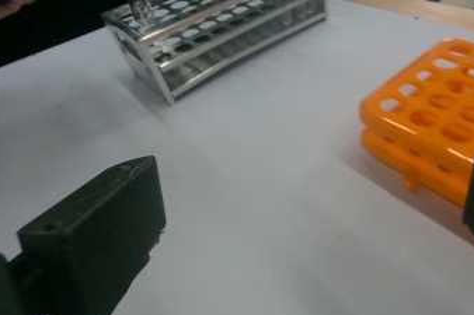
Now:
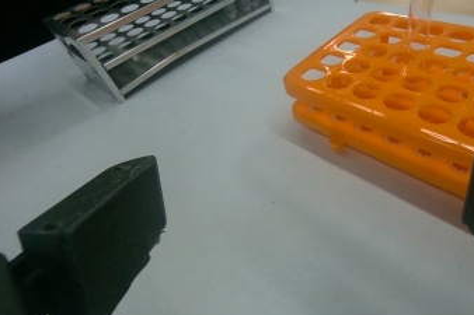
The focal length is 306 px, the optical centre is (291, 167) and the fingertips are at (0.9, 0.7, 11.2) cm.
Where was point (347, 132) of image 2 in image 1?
[423, 170]
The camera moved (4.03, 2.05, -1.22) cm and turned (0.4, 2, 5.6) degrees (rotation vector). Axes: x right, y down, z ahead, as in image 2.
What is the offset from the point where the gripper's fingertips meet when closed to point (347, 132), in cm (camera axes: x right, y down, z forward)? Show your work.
Match in image 1: (423, 170)
Lens distortion: small
Corrected for the turn = (423, 170) rotated by (-0.4, -2, -5.6) degrees = (410, 160)
Parallax in x = 410 − 347 = 63 px
Pixels from centre = 410 − 291 = 119 px
Depth = (focal length × move right − pixels from centre × move ahead) / parallax = (306 × 4.03 − 119 × (-1.22)) / 63 = (1233.18 − (-145.18)) / 63 = 1378.36 / 63 = 21.9 cm
Right of the camera = (x − centre x) × depth / focal length = (347 − 291) × 21.9 / 306 = 4.0 cm
Down from the camera = (y − centre y) × depth / focal length = (132 − 167) × 21.9 / 306 = -2.5 cm
Offset = (right, down, depth) − fingertips = (4.0, -2.5, 21.9) − (0.9, 0.7, 11.2) = (3.1, -3.2, 10.7) cm
Would the fingertips close on that exact spot? no
